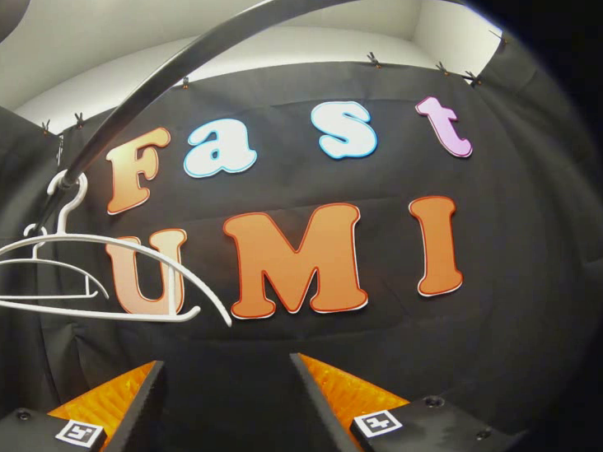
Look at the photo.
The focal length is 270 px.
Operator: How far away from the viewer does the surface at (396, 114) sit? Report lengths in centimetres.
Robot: 79.9 cm.
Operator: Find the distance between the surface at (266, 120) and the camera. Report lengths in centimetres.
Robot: 81.4 cm.
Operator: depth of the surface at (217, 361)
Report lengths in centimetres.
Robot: 63.9 cm.
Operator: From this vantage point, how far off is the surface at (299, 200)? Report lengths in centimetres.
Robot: 73.3 cm.
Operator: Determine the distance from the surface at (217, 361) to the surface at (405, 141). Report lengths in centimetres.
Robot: 94.6 cm.
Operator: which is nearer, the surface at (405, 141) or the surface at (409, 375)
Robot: The surface at (409, 375).
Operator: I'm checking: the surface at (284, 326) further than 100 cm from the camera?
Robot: Nope.
